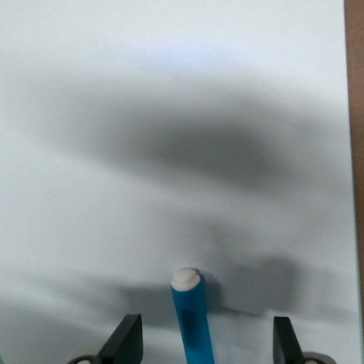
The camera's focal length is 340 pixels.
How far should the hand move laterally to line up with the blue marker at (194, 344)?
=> Left 0.9cm
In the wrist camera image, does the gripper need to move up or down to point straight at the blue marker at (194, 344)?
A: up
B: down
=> B
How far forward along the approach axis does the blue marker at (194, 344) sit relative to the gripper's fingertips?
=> 1.3cm
